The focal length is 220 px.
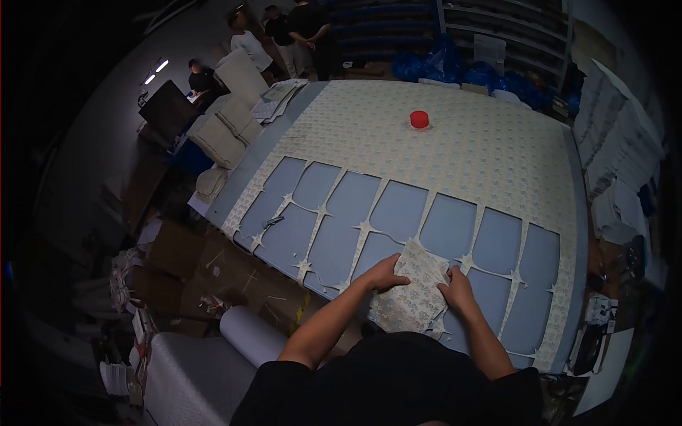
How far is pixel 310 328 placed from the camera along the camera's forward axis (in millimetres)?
405

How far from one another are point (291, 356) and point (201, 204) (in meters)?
1.140

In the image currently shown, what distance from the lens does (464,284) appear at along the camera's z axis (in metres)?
0.483

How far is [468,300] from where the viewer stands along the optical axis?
44.6 centimetres

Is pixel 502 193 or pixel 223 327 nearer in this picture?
pixel 502 193

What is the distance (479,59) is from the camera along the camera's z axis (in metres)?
1.794

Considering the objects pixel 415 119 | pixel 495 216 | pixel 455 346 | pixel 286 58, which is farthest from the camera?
pixel 286 58

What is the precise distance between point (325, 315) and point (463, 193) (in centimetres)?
60.6

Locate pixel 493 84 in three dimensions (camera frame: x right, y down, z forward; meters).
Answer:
(1.752, -1.453, 1.742)

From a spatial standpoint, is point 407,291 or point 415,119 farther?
point 415,119

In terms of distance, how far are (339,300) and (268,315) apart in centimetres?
146.7

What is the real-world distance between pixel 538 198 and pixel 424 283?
0.557 metres

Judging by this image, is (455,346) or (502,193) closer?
(455,346)

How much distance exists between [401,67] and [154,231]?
11.707 ft

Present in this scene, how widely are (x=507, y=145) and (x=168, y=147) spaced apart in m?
3.103

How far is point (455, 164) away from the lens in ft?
2.450

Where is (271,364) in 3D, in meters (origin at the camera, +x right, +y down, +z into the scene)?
(-0.129, 0.284, 0.312)

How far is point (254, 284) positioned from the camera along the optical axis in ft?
5.921

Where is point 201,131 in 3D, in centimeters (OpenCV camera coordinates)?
(-75.5, -42.7, 95.0)

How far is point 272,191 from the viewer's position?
3.162ft

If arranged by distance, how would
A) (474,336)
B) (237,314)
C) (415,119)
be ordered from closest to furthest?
(474,336), (415,119), (237,314)

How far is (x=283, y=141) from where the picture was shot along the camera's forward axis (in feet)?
3.635

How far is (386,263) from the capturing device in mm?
569
